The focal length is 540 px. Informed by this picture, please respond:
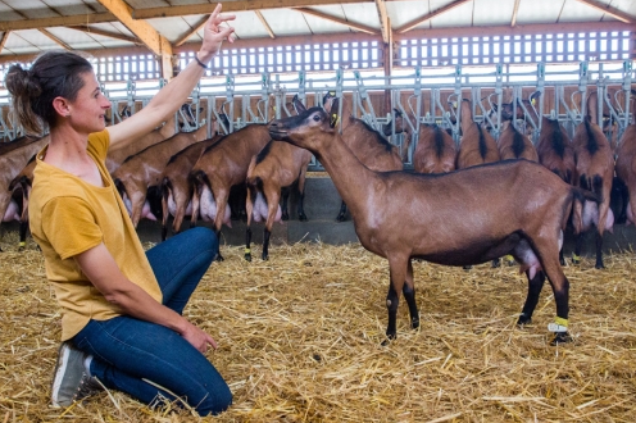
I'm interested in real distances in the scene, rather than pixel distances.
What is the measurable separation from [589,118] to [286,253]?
14.2ft

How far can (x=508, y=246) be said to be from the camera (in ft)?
11.7

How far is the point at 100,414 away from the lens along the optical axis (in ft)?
7.86

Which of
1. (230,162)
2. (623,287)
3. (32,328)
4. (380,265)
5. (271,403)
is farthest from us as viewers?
(230,162)

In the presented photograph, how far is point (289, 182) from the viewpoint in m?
6.89

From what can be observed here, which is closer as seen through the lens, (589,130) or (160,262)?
(160,262)

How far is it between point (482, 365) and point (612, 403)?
25.8 inches

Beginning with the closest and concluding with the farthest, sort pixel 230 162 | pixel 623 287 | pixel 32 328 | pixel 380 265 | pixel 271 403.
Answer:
pixel 271 403 → pixel 32 328 → pixel 623 287 → pixel 380 265 → pixel 230 162

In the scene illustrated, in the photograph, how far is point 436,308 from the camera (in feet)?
13.6

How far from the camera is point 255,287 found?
16.3 ft

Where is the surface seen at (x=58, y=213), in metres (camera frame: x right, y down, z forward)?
(-1.03, 0.01, 2.16)

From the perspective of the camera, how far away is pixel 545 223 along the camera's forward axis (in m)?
3.43

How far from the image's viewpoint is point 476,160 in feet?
20.9

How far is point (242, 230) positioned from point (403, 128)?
364 cm

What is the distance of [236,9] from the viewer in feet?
48.4

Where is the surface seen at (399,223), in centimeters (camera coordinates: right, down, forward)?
(54, 8, 357)

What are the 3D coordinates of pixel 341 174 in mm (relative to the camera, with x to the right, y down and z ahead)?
(167, -256, 3744)

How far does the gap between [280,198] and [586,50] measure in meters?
13.1

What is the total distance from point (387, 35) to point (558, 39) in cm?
523

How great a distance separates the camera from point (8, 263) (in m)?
6.53

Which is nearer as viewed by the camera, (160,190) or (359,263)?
(359,263)

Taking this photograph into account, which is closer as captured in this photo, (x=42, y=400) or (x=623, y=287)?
(x=42, y=400)

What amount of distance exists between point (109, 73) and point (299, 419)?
1893 centimetres
